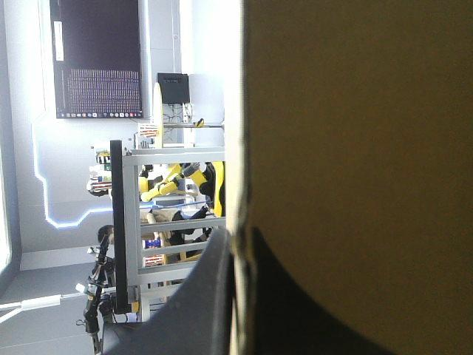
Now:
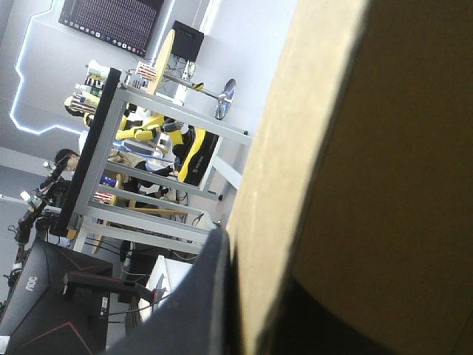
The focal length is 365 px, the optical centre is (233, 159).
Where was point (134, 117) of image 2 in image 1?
[154, 175]
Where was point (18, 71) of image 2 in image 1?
[38, 177]
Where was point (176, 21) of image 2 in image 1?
[158, 73]
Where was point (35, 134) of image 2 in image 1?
[74, 226]
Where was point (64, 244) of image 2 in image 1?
[132, 319]
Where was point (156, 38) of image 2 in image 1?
[146, 96]
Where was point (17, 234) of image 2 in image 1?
[86, 326]
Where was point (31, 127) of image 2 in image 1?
[68, 221]
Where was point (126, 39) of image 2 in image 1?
[120, 108]
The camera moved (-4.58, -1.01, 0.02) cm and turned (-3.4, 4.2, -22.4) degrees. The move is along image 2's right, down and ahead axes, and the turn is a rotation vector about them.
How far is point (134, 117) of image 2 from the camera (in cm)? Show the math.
In image 1: (154, 175)
Lens distortion: small
Corrected for the turn = (154, 175) rotated by (3.4, -4.2, 22.4) degrees = (130, 117)
Shift in x = 130 - 134 = -4 px, too small to triangulate
Estimated depth ≈ 352.1 cm
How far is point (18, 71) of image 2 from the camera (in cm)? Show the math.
In image 1: (38, 177)
Lens distortion: small
Corrected for the turn = (38, 177) rotated by (3.4, -4.2, 22.4) degrees = (14, 72)
Shift in x = 14 - 18 = -4 px, too small to triangulate
Estimated depth ≈ 546.8 cm
